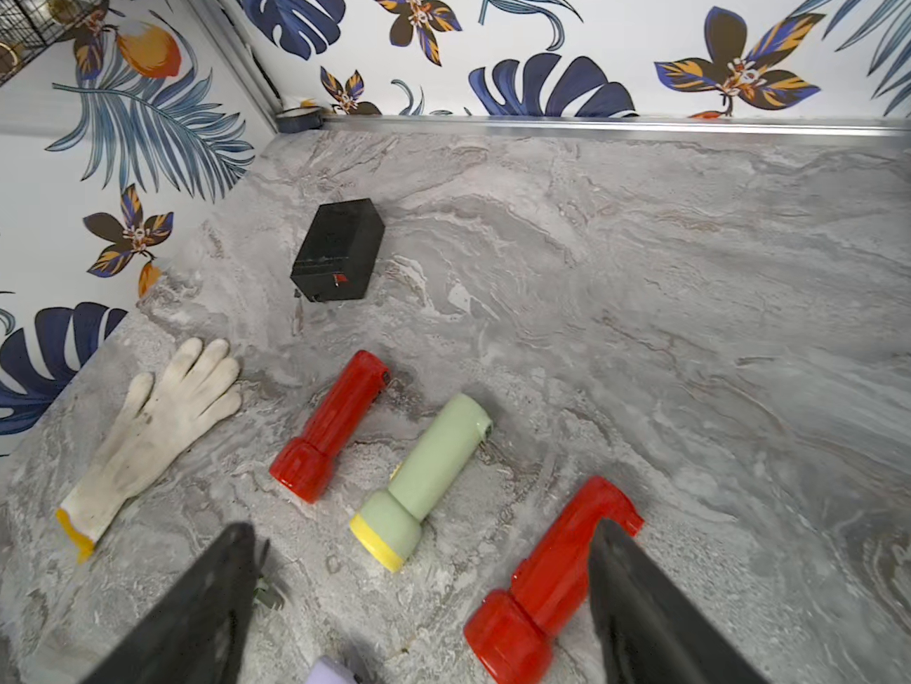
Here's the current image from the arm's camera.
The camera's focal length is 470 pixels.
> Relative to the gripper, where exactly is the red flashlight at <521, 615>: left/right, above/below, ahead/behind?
You'd move 5.4 cm to the right, 18.7 cm down and 9.7 cm forward.
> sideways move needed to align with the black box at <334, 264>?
Estimate: 9.5 cm to the left.
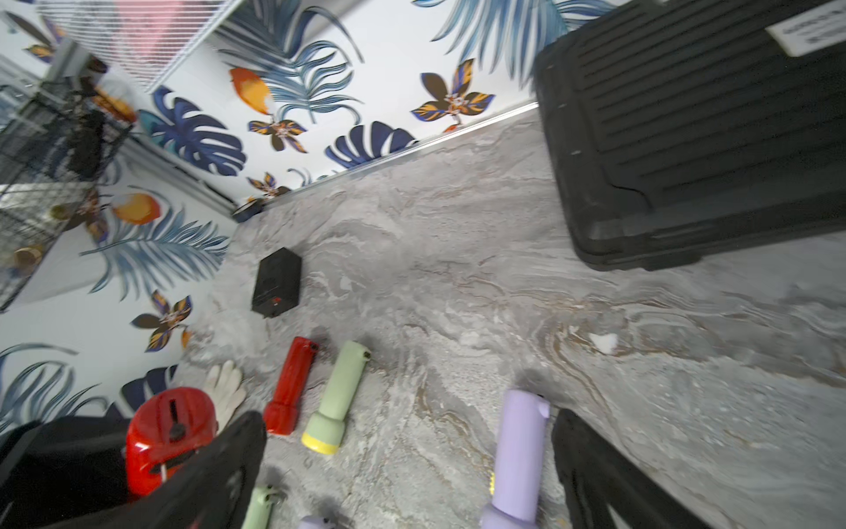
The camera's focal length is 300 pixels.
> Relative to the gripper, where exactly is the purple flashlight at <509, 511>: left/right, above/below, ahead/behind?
You'd move 7.7 cm to the right, 18.1 cm down and 6.3 cm forward.
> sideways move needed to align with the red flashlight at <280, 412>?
Estimate: 17.8 cm to the left.
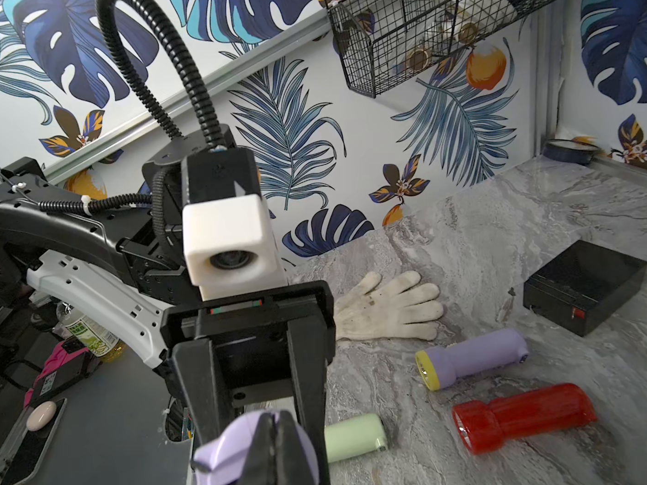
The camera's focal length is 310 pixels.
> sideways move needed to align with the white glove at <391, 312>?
Estimate: 18.0 cm to the right.
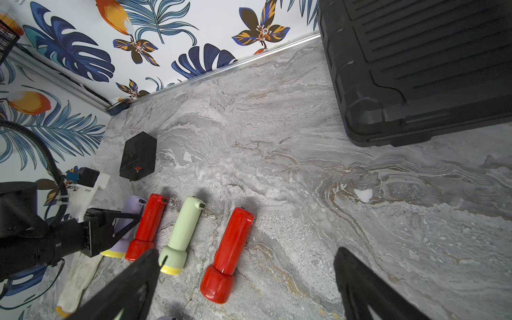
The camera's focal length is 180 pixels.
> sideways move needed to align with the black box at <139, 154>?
Estimate: 27.1 cm to the left.
